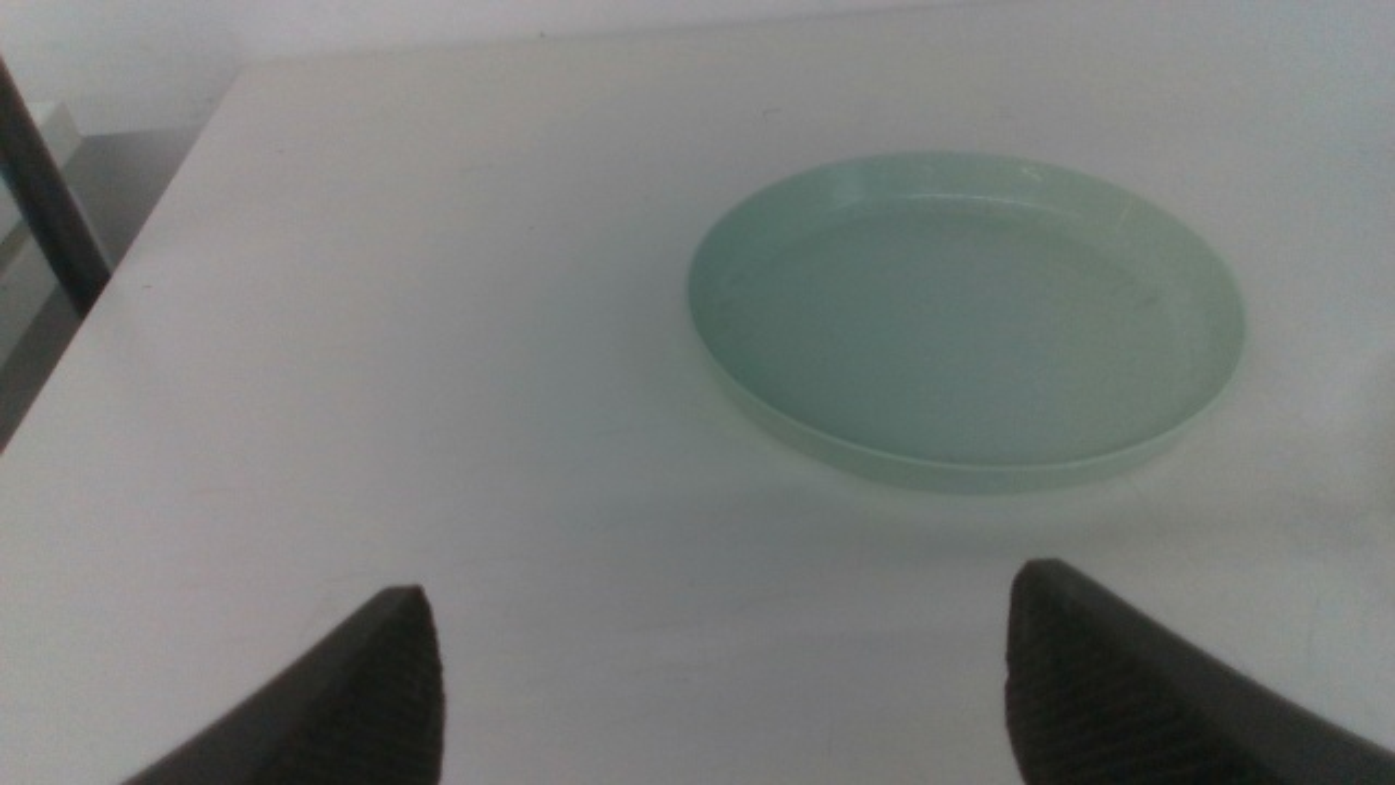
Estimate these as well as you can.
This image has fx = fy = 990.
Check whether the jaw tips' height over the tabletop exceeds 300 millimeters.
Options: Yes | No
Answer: No
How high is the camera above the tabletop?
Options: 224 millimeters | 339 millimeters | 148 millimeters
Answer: 224 millimeters
